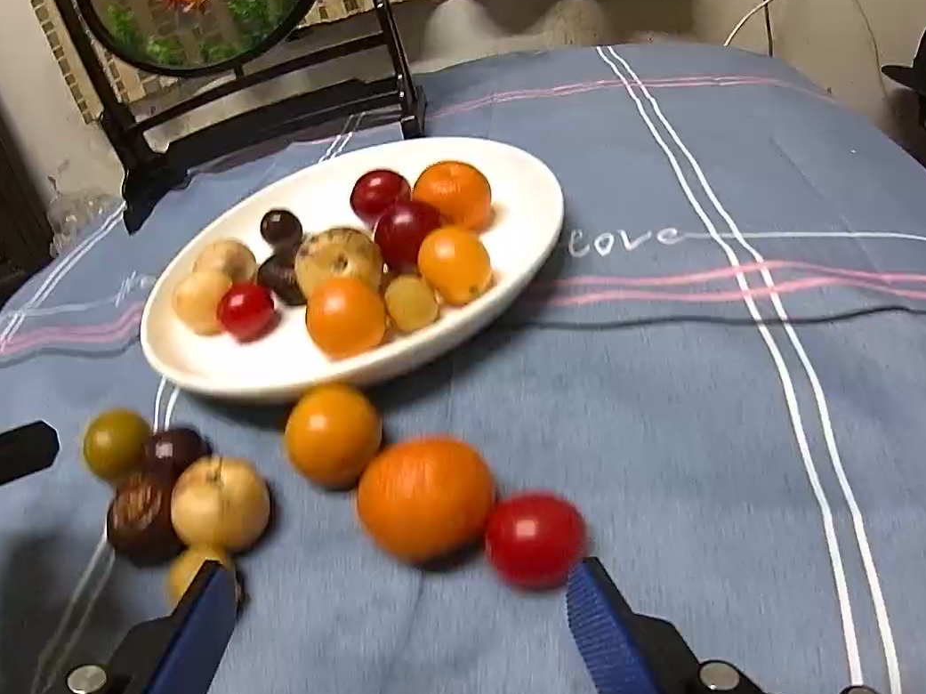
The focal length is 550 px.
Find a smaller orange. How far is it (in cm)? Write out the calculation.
Location: (345, 320)
Opposite edges: (307, 329), (382, 302)
Span in the image = √((382 - 307)² + (329 - 302)²) = 80 px
Real span ≈ 3.7 cm
Distance = focal length × real span / span in the image = 550 × 3.7 / 80 = 25.4 cm
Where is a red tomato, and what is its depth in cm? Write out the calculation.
Location: (537, 529)
Opposite edges: (485, 540), (584, 540)
Span in the image = 584 - 485 = 99 px
Real span ≈ 3.0 cm
Distance = focal length × real span / span in the image = 550 × 3.0 / 99 = 16.7 cm
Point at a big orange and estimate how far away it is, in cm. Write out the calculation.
Location: (429, 493)
Opposite edges: (364, 527), (486, 466)
Span in the image = √((486 - 364)² + (527 - 466)²) = 136 px
Real span ≈ 4.3 cm
Distance = focal length × real span / span in the image = 550 × 4.3 / 136 = 17.4 cm
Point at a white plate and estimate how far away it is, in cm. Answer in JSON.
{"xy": [280, 357], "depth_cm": 27.9}
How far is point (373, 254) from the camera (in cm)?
26.8
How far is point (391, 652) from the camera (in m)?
0.165
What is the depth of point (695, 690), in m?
0.069
